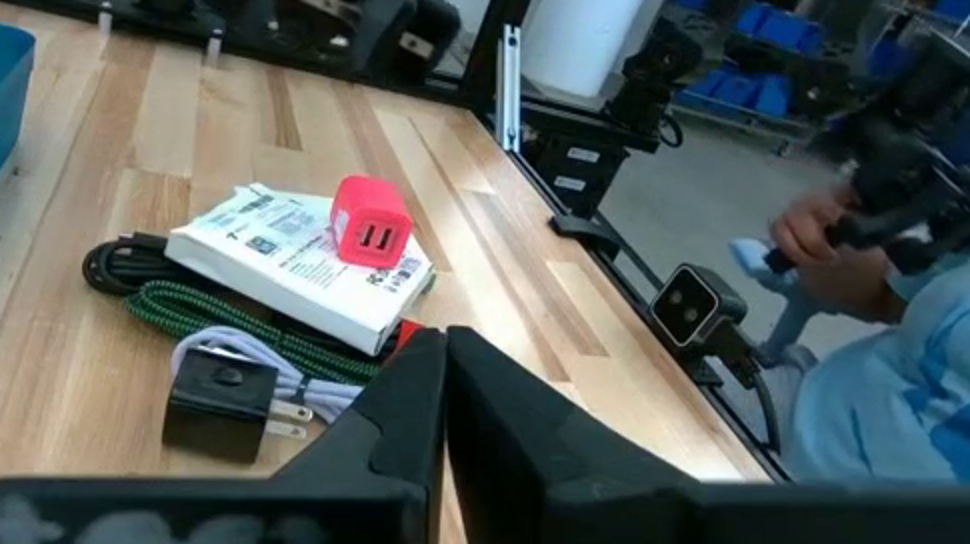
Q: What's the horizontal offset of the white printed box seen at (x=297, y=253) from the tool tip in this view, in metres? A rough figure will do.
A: About 0.06 metres left.
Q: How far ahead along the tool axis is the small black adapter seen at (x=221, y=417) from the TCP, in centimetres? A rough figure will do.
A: That'd be 11 centimetres.
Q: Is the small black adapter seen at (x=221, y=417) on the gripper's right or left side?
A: That's left.
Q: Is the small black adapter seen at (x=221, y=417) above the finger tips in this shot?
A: No.
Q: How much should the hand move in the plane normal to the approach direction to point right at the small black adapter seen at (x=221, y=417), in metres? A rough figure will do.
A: Move 0.08 metres left and 0.09 metres down.
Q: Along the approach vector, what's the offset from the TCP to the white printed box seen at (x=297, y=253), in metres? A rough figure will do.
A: Still 0.21 metres.
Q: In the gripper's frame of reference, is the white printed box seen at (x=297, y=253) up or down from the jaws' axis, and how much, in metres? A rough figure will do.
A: Move the gripper 0.06 metres down.
